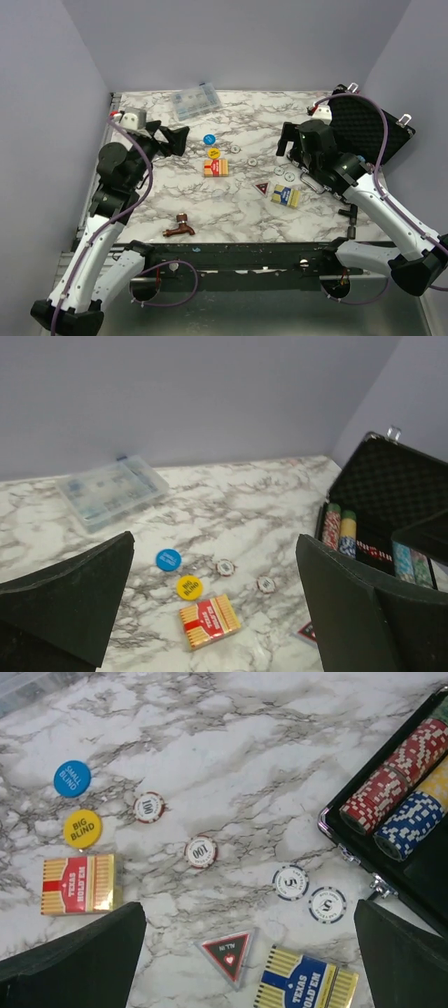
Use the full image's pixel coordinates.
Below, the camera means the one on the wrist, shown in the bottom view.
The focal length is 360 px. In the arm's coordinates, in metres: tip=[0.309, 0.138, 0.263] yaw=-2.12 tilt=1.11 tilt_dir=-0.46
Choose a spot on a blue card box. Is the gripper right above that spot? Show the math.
Blue card box: at (306, 991)
Spot straight below the gripper: (295, 932)
Offset right in the picture ≈ 0.011 m
Offset up in the picture ≈ -0.059 m
Picture right, in the arm's axes = (cos(yaw), sin(yaw)) = (cos(-2.12), sin(-2.12)) = (-0.522, -0.853)
Picture up, in the arm's axes = (-sin(yaw), cos(yaw)) = (0.853, -0.522)
Move = offset right × picture right + offset up × picture up = 0.011 × (-0.522, -0.853) + (-0.059) × (0.853, -0.522) = (-0.056, 0.021) m
Target = tip + move = (0.309, 0.138) + (-0.056, 0.021) = (0.253, 0.159) m
Distance to move = √((-0.056)² + 0.021²) = 0.060 m
Lined up (within 0.02 m)? 0.060 ≥ 0.02, so no
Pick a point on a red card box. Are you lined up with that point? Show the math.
Red card box: at (80, 884)
Spot straight below the gripper: (295, 932)
Offset right in the picture ≈ -0.245 m
Offset up in the picture ≈ 0.056 m
Picture right, in the arm's axes = (cos(yaw), sin(yaw)) = (cos(-2.12), sin(-2.12)) = (-0.522, -0.853)
Picture up, in the arm's axes = (-sin(yaw), cos(yaw)) = (0.853, -0.522)
Move = offset right × picture right + offset up × picture up = -0.245 × (-0.522, -0.853) + 0.056 × (0.853, -0.522) = (0.176, 0.180) m
Target = tip + move = (0.309, 0.138) + (0.176, 0.180) = (0.485, 0.318) m
Distance to move = √(0.176² + 0.180²) = 0.252 m
Lined up (within 0.02 m)? 0.252 ≥ 0.02, so no
